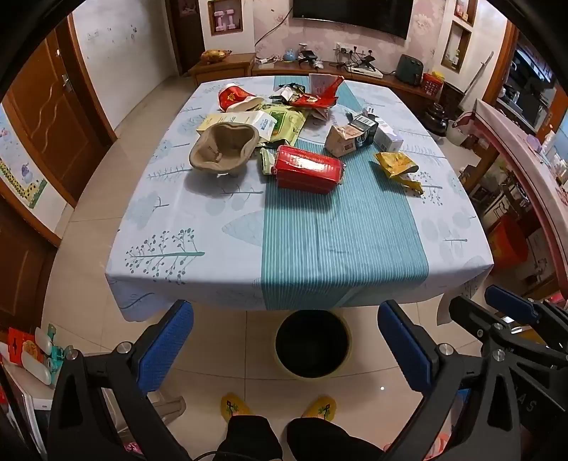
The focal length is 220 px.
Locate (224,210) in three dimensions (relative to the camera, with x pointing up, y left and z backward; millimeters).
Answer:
(41, 82, -296)

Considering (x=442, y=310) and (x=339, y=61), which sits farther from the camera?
(x=339, y=61)

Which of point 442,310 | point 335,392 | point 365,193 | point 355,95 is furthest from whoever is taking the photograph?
point 335,392

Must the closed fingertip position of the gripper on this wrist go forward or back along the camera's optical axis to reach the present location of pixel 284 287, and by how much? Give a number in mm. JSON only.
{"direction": "forward", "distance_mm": 124}

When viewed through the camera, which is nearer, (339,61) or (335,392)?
(335,392)

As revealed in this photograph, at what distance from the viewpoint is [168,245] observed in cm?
26.9

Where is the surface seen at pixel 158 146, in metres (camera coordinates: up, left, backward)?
(0.199, 0.266, -0.380)

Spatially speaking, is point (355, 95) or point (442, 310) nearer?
point (442, 310)

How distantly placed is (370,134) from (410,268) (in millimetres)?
255

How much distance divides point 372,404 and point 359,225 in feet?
2.686

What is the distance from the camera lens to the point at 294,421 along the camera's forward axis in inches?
23.46

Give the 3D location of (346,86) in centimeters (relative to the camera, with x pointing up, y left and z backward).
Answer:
(47.5, -19.6, -53.4)

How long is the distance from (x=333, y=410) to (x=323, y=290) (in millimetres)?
699

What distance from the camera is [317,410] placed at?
62.2 centimetres

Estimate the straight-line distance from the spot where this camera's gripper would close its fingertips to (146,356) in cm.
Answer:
8.6

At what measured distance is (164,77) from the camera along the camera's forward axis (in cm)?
216.0

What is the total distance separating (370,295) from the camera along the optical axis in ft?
0.929

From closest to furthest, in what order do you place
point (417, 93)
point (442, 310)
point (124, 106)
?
point (442, 310) → point (417, 93) → point (124, 106)

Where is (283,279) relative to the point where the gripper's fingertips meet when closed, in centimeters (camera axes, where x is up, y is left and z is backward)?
(-1.1, -0.1, -12.0)

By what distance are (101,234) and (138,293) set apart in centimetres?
120.9

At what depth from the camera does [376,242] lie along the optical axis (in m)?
0.275

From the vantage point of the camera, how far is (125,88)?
151.1 cm

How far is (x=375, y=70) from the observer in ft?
4.528

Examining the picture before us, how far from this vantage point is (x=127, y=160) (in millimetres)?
1376

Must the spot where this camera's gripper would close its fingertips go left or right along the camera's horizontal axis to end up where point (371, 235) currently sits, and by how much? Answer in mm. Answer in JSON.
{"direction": "right", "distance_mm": 119}

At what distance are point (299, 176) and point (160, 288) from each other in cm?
24.1

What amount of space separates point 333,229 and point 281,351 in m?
0.539
